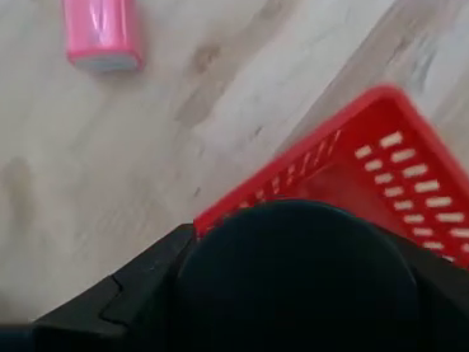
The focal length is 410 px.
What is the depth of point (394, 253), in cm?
7.0
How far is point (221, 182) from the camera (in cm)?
18.5
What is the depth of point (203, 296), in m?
0.069
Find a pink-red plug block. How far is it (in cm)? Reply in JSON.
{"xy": [101, 19], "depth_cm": 15.9}
